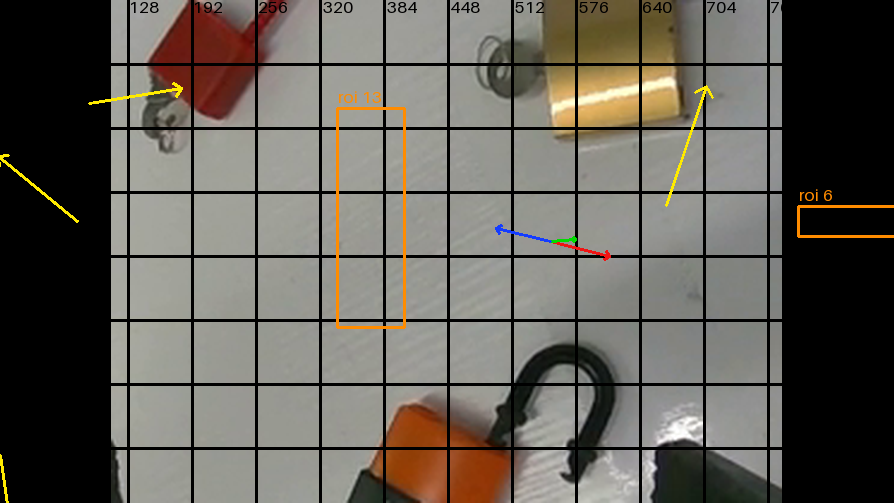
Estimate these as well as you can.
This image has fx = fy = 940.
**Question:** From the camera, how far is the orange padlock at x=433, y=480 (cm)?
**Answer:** 29.9 cm.

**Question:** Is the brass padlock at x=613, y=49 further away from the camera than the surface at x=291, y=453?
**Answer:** No.

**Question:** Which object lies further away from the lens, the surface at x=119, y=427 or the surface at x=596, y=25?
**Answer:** The surface at x=119, y=427.

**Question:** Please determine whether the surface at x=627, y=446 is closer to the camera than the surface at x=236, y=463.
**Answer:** Yes.

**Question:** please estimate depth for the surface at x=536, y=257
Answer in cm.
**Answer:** 31.5 cm.

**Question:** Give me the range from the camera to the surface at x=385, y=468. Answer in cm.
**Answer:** 30.6 cm.

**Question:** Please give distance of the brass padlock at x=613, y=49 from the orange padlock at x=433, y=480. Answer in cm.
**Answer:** 14.5 cm.

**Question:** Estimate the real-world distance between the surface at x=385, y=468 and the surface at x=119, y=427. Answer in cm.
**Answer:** 13.2 cm.

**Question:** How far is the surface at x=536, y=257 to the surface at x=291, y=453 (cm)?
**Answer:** 11.7 cm.

